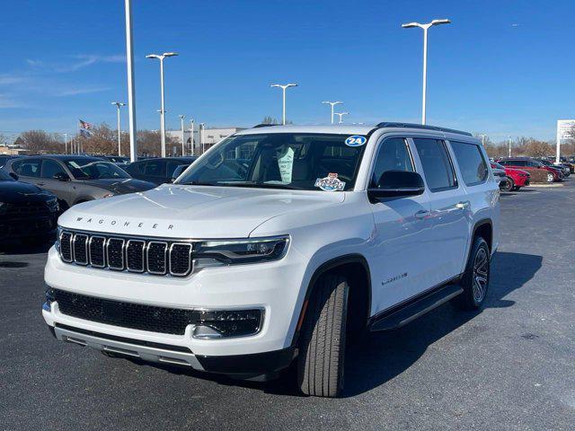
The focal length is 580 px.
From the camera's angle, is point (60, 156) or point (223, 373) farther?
point (60, 156)

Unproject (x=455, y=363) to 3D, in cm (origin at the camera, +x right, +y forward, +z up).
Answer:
(138, 473, -121)

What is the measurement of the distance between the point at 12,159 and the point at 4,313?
866 cm

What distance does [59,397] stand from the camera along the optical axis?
3957 millimetres

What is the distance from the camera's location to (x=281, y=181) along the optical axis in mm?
4688

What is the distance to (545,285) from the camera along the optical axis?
7699 millimetres

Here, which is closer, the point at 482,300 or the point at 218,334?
the point at 218,334

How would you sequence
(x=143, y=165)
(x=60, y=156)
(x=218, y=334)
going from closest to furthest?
(x=218, y=334) → (x=60, y=156) → (x=143, y=165)

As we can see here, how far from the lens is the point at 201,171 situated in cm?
524

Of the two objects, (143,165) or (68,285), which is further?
(143,165)

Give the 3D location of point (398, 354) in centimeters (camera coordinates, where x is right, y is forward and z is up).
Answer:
(95, 497, -119)

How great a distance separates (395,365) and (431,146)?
2149 millimetres

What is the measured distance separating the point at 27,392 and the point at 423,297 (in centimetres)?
325

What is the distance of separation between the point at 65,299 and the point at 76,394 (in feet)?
2.36

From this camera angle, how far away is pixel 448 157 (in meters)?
5.88

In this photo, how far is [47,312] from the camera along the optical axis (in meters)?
3.89

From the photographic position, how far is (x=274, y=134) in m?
5.20

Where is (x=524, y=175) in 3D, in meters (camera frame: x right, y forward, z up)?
(12.86, 31.47, 2.17)

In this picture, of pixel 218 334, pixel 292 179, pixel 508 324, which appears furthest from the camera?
pixel 508 324

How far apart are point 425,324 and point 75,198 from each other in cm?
856

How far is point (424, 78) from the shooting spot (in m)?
30.9

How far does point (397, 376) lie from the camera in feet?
14.5

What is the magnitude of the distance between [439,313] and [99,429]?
13.2 feet
